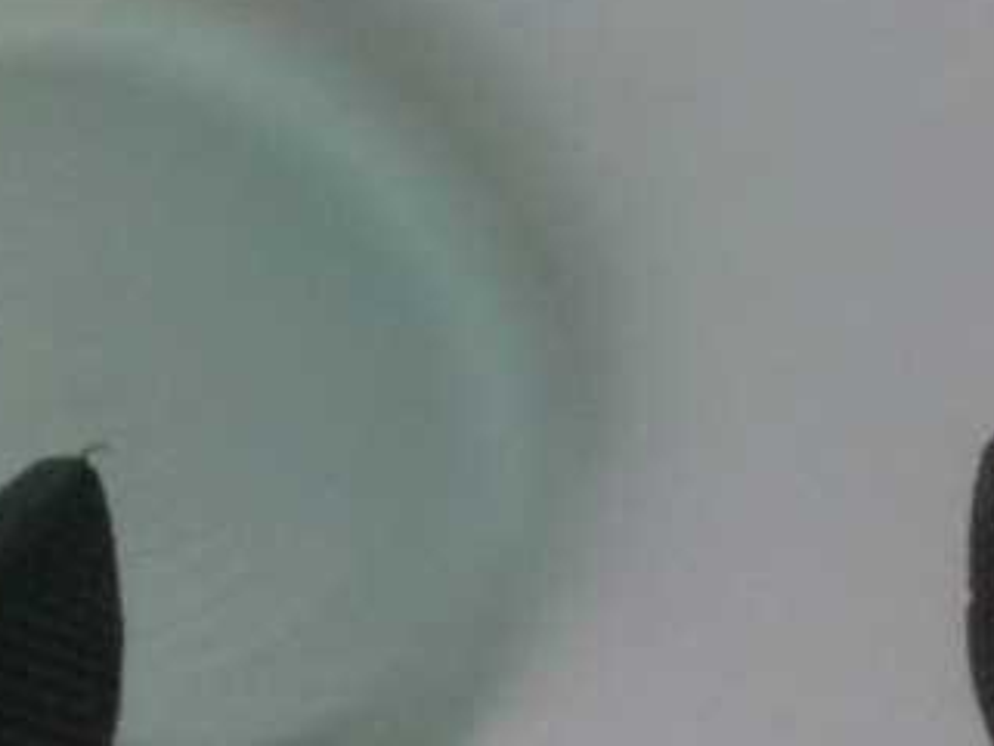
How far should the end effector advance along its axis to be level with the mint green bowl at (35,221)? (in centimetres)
approx. 15.4 centimeters
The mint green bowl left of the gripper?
yes
